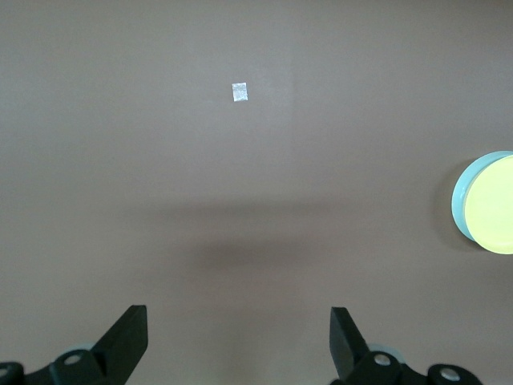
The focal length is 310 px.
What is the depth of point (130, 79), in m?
0.526
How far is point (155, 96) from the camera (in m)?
0.533
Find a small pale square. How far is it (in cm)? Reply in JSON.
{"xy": [239, 92], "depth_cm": 53.5}
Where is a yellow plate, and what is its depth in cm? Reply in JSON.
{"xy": [494, 205], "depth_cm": 55.4}
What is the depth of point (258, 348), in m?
0.631
